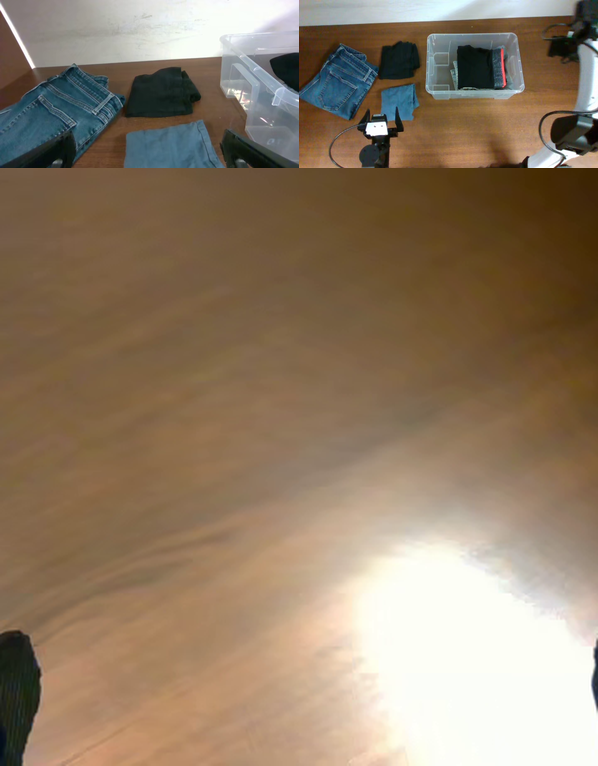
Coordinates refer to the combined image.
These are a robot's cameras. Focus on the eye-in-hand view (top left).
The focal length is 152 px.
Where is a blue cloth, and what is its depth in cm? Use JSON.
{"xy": [168, 147], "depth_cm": 23.5}
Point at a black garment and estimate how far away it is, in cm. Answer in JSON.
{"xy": [160, 93], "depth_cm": 39.8}
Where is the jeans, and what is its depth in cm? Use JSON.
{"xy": [51, 116], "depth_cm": 31.6}
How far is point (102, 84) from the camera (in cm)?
39.7
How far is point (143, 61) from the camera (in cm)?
62.6
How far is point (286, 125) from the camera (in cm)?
20.0
